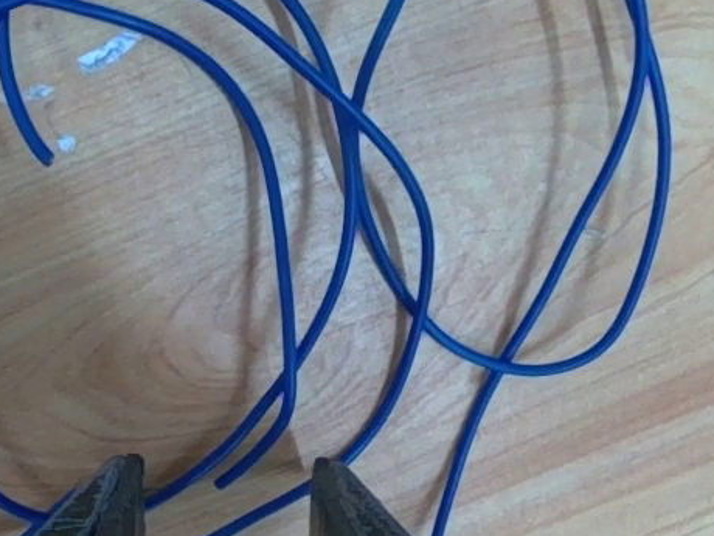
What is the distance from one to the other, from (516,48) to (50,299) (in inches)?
3.05

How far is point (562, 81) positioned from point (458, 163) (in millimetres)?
20

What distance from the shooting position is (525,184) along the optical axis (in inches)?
6.32

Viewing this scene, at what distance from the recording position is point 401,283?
15.6 cm

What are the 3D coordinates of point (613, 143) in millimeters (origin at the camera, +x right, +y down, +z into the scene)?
(39, -19, 163)

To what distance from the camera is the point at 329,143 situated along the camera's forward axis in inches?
5.86

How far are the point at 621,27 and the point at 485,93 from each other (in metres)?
0.02

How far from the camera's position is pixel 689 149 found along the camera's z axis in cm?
16.9

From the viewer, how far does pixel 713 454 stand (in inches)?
7.19

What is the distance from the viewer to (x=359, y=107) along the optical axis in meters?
0.15

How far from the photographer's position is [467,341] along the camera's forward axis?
16.2 centimetres

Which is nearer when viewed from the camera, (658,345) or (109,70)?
(109,70)

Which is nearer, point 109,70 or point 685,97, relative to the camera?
point 109,70

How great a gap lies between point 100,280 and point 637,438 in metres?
0.10

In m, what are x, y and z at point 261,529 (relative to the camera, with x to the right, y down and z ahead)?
(-0.015, 0.042, 0.157)

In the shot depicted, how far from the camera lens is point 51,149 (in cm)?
13.6

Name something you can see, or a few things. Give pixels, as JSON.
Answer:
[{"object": "blue cable", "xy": [660, 123]}]

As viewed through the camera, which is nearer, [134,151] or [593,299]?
[134,151]
